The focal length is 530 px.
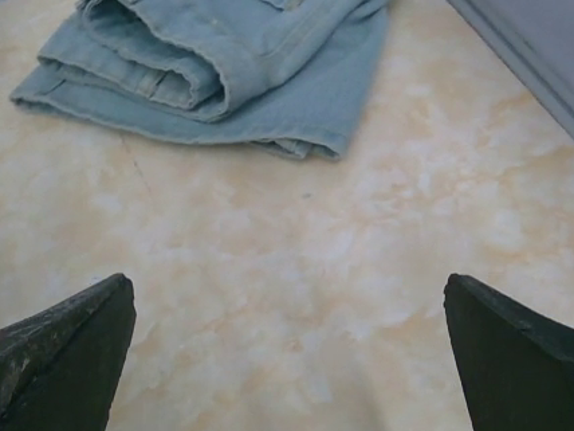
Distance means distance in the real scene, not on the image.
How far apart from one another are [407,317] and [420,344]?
0.053ft

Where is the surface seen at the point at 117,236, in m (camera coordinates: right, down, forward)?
(-0.108, 0.014, 0.340)

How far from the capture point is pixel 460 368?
0.137 meters

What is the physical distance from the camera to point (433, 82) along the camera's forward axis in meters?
0.370

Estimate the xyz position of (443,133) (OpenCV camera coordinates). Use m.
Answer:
(0.104, -0.054, 0.344)

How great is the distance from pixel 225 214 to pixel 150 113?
0.105 metres

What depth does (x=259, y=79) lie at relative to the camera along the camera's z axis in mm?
358

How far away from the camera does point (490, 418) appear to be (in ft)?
0.382

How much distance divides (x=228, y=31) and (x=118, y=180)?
0.430 feet

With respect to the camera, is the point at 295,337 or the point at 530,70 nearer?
the point at 295,337

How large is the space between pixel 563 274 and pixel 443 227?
2.74 inches

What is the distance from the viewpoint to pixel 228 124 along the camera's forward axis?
1.153 ft

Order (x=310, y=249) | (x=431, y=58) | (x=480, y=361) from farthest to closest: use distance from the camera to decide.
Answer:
(x=431, y=58)
(x=310, y=249)
(x=480, y=361)

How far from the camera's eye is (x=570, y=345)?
0.301 feet

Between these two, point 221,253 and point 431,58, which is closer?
point 221,253

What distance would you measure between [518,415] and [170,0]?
0.356 m

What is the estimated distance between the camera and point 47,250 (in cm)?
34.3

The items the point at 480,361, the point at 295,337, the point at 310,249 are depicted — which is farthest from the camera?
the point at 310,249

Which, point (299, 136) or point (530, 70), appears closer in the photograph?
point (299, 136)

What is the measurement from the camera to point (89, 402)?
0.118m

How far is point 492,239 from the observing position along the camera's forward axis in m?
0.298

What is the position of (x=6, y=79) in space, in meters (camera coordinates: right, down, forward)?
(-0.236, -0.114, 0.446)

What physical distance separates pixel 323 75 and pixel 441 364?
19.9cm
